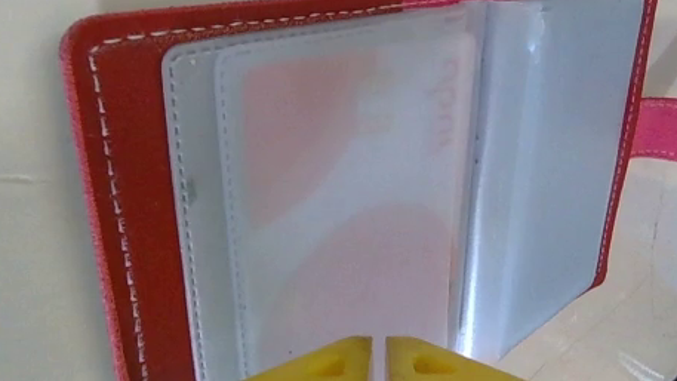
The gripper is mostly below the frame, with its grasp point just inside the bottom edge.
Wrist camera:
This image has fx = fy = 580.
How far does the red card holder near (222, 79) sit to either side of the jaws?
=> 2.3 centimeters left
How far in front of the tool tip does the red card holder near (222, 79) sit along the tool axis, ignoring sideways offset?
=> 1.0 centimeters
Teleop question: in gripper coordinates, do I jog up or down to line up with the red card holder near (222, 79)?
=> up
